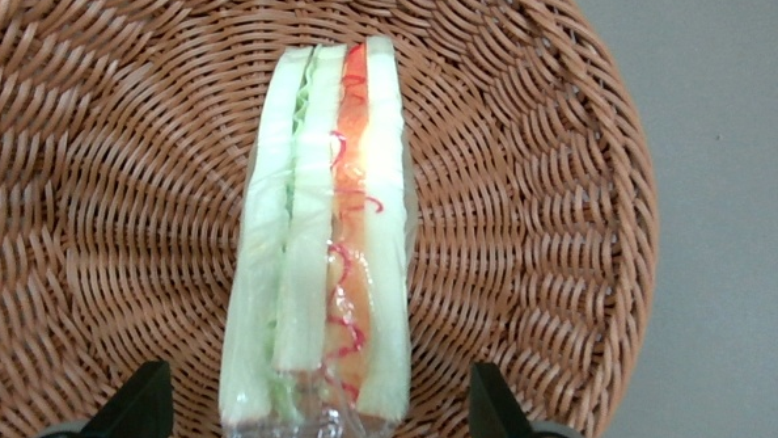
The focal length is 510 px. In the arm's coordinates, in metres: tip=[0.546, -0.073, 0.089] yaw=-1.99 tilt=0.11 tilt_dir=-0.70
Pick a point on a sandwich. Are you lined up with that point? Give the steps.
Sandwich: pixel (321, 253)
Spot straight below the gripper: (324, 370)
Offset right in the image ≈ 0.001 m
Offset up in the image ≈ 0.042 m
Image right, in the arm's axes = (cos(yaw), sin(yaw)) = (cos(-1.99), sin(-1.99)) = (-0.407, -0.913)
Image up, in the arm's axes = (-sin(yaw), cos(yaw)) = (0.913, -0.407)
Move = offset right × image right + offset up × image up = 0.001 × (-0.407, -0.913) + 0.042 × (0.913, -0.407) = (0.038, -0.018) m
Target = tip + move = (0.546, -0.073) + (0.038, -0.018) = (0.584, -0.091) m
Length of the move = √(0.038² + (-0.018)²) = 0.042 m
Lined up (within 0.02 m)? 0.042 ≥ 0.02, so no
